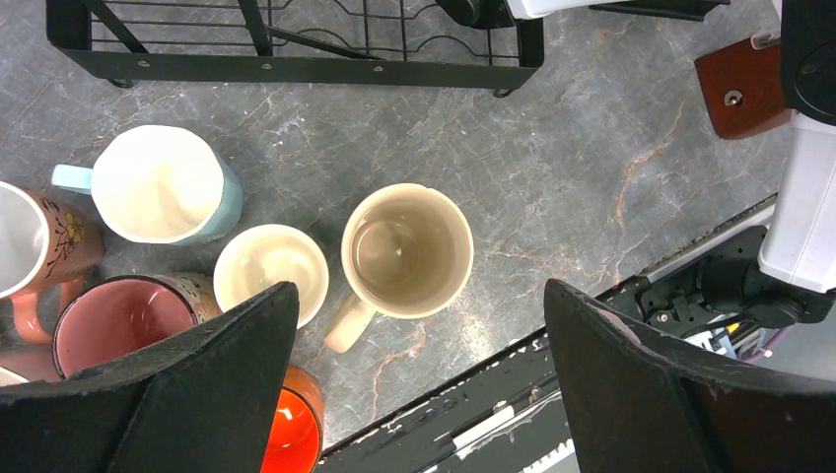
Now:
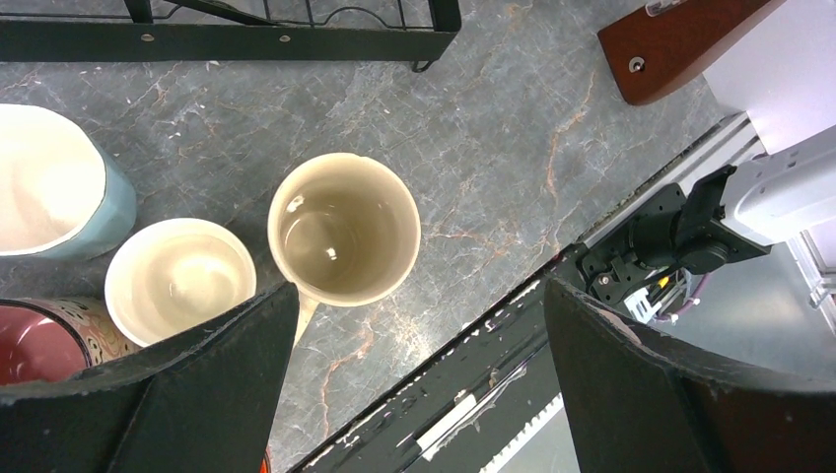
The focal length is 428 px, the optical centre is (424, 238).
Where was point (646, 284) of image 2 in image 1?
[711, 328]
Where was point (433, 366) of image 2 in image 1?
[477, 374]
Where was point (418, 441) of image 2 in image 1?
[454, 440]
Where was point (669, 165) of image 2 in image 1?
[760, 204]
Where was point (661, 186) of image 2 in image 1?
[745, 227]
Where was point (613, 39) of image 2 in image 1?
[711, 70]
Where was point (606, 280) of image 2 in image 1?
[665, 318]
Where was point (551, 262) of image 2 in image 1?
[609, 292]
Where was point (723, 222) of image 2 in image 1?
[800, 277]
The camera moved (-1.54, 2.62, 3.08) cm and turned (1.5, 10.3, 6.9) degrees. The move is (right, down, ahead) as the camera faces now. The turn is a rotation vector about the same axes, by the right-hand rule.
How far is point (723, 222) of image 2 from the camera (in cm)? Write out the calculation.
Same point in image 1: (800, 277)
Lens distortion: small
With the camera's turn undone = (800, 277) rotated by (-1.5, -10.3, -6.9) degrees = (684, 247)
Parallax in x = 684 - 723 = -39 px
Pixels from centre = 684 - 424 = 260 px
Depth = (focal length × move right - pixels from centre × move ahead) / parallax = (428 × (-1.54) - 260 × 3.08) / (-39) = (-659.12 - 800.8) / (-39) = -1459.92 / (-39) = 37.4 cm
